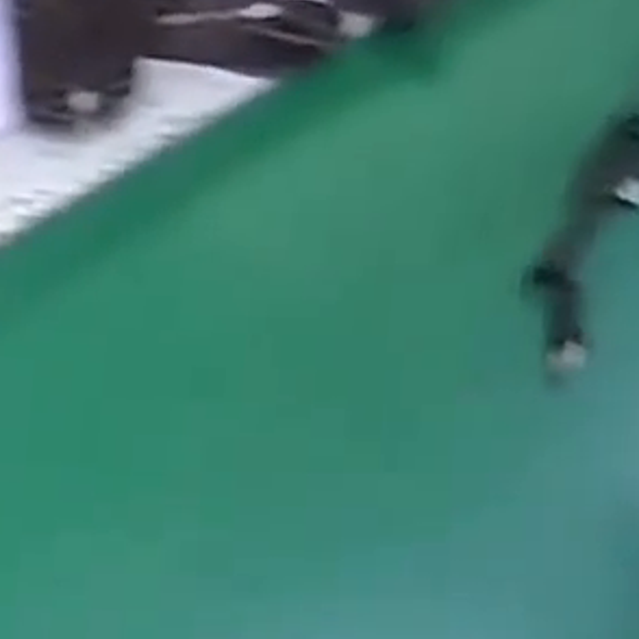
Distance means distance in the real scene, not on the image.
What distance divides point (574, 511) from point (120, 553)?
186 mm

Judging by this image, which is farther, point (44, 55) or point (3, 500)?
point (44, 55)

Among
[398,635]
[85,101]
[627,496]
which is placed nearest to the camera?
[398,635]

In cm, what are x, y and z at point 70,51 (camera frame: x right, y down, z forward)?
(-12.0, -13.0, 65.3)

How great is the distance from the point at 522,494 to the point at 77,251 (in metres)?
0.216

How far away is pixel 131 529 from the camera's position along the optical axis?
1.770 ft

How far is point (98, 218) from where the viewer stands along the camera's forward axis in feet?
1.972

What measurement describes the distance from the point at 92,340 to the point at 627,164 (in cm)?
27.2

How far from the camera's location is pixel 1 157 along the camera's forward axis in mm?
620

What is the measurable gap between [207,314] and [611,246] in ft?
0.652

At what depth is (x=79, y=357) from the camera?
1.842ft

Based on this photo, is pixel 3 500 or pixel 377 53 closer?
pixel 3 500

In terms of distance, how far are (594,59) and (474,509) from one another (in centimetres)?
26.0

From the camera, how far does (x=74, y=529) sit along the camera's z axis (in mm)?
539

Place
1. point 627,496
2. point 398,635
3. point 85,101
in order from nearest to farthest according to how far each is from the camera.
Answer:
point 398,635 < point 627,496 < point 85,101

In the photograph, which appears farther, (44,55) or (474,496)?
(44,55)

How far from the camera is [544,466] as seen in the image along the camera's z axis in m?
0.567

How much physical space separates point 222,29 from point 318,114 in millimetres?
67

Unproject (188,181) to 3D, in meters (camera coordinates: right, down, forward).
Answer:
(-0.059, -0.062, 0.610)

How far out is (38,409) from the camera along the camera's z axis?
0.553 meters

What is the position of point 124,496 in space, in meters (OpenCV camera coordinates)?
(-0.079, 0.072, 0.543)

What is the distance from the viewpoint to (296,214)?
1.944ft

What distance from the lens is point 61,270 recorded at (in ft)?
1.909
